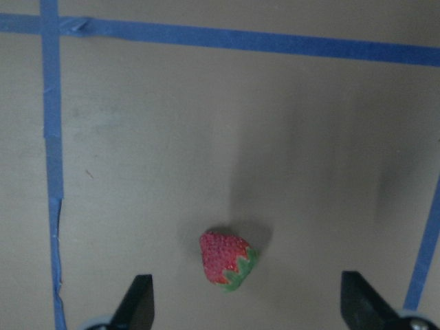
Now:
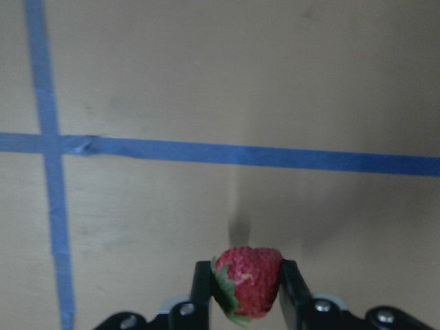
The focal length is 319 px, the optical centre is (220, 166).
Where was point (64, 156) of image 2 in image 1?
[60, 37]
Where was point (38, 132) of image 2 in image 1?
[38, 13]
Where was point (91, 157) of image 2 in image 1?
[86, 39]
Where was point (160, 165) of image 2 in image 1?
[150, 48]
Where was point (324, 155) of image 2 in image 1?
[300, 43]
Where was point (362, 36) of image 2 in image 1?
out of view
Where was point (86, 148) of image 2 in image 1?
[81, 29]
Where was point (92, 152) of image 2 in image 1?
[87, 33]
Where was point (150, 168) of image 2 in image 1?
[140, 51]
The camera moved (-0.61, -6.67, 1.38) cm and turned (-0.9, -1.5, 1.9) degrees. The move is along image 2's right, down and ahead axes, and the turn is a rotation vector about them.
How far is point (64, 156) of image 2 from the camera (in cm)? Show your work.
Same point in image 1: (60, 37)
Lens distortion: small
With the camera's turn undone = (60, 37) rotated by (0.9, 1.5, -1.9) degrees = (65, 38)
Shift in y = 38 - 156 = -118 px
Pixels from centre = 38 - 166 = -128 px
Depth = (focal length * move down - pixels from centre * move ahead) / shift = (319 * (-6.67) - (-128) * 1.38) / (-118) = (-2127.73 - (-176.64)) / (-118) = -1951.09 / (-118) = 16.5 cm
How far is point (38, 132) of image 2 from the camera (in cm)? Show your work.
Same point in image 1: (38, 13)
Lens distortion: small
With the camera's turn undone = (38, 13) rotated by (0.9, 1.5, -1.9) degrees = (43, 15)
Shift in y = 15 - 132 = -117 px
Pixels from centre = 15 - 166 = -151 px
Depth = (focal length * move down - pixels from centre * move ahead) / shift = (319 * (-6.67) - (-151) * 1.38) / (-117) = (-2127.73 - (-208.38)) / (-117) = -1919.35 / (-117) = 16.4 cm
